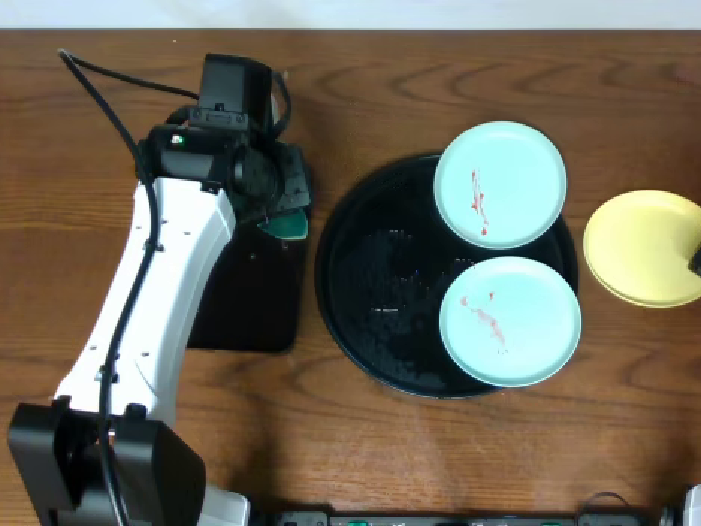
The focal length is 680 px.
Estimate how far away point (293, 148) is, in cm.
69.6
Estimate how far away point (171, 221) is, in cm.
48.5
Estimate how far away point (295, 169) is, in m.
0.696
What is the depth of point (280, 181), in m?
0.683
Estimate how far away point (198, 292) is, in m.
0.501
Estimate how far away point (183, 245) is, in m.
0.477
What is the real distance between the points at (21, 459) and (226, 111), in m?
0.307
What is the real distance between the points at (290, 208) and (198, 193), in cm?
20.3
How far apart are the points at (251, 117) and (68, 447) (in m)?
0.303
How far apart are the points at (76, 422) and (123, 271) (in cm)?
10.3
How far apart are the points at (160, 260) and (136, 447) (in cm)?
13.0
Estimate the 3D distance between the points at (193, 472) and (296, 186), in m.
0.320
